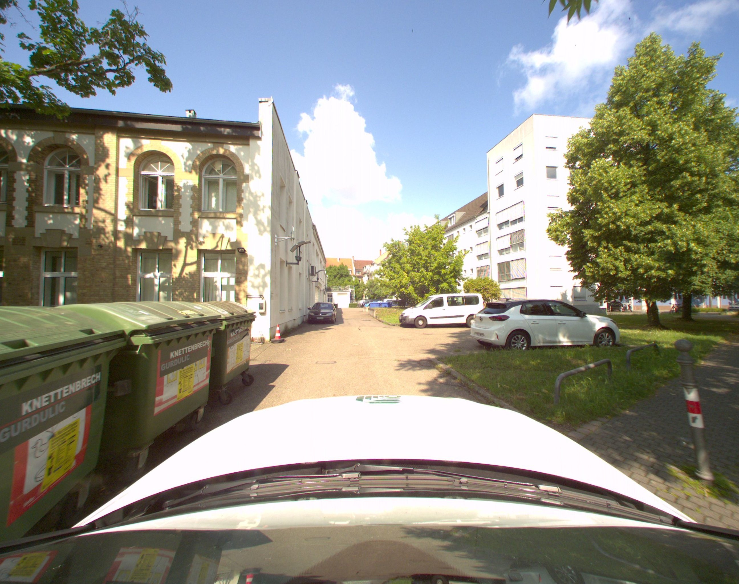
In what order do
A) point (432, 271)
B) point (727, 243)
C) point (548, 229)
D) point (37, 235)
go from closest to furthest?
point (37, 235) → point (727, 243) → point (548, 229) → point (432, 271)

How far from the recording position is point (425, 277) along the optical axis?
24.0m

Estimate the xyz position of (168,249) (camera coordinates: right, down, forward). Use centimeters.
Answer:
(-760, -150, 1019)

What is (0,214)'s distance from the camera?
32.6 ft

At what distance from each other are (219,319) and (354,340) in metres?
6.91

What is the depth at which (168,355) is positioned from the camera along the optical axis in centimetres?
279

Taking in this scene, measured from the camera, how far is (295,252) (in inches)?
620

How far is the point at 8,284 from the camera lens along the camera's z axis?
9802mm

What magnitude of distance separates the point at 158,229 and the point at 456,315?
14.4 m

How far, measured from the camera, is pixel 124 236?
9.99 meters

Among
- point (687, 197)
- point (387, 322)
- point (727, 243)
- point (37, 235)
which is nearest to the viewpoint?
point (37, 235)

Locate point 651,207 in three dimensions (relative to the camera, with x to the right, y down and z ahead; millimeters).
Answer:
(11933, -3538, 11919)

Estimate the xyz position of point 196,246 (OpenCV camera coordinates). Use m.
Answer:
(-6.72, -1.63, 10.40)

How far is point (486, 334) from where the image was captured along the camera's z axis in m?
7.74

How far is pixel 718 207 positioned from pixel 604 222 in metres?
4.34

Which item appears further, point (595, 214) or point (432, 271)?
point (432, 271)

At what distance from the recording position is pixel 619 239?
12.4m

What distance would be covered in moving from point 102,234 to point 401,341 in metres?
11.4

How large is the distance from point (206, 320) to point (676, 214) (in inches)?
694

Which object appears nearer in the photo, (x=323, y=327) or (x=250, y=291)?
(x=250, y=291)

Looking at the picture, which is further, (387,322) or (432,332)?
(387,322)

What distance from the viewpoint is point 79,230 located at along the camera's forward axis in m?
9.97

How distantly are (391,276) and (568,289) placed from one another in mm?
18453
